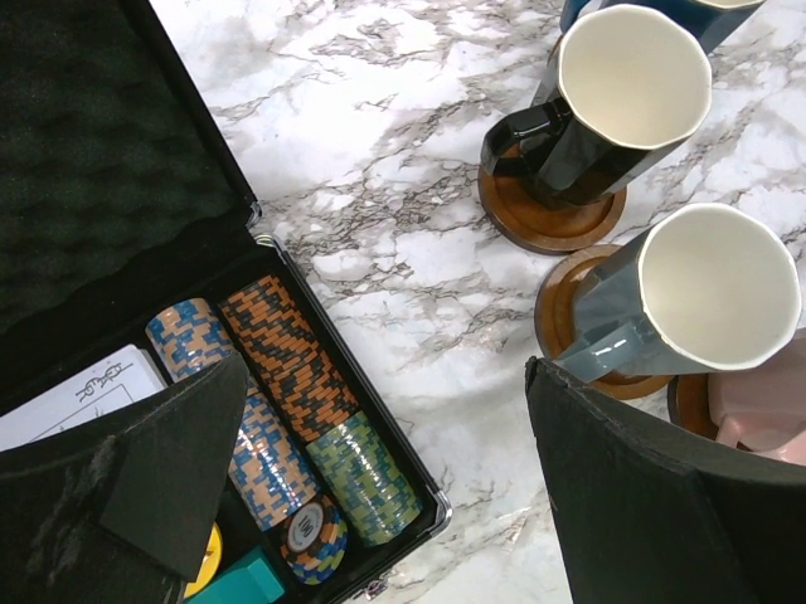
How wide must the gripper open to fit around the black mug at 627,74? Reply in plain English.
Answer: Just about 75 millimeters.
